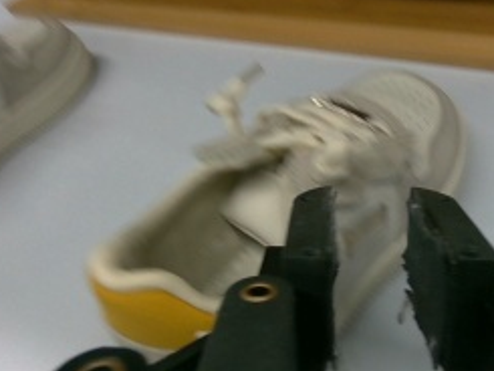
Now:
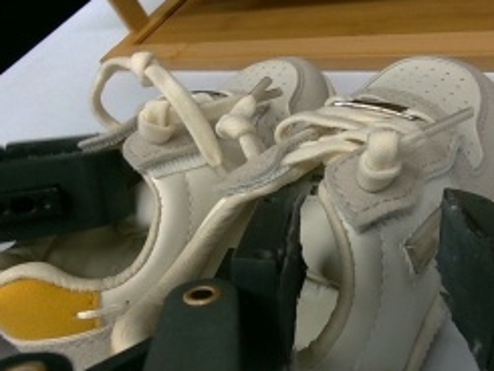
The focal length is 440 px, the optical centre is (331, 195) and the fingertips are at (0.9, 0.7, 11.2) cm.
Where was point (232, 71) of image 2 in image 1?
[129, 31]
